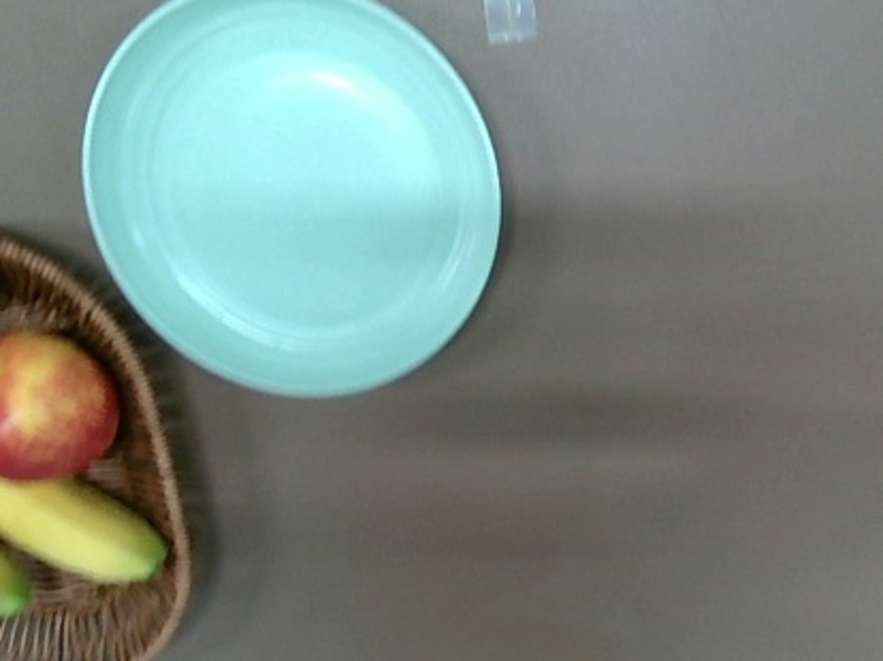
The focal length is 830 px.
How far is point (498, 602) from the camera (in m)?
0.504
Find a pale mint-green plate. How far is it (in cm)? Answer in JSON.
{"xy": [293, 175], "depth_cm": 41.0}
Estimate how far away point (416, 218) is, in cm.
41.7
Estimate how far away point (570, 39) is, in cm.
39.5
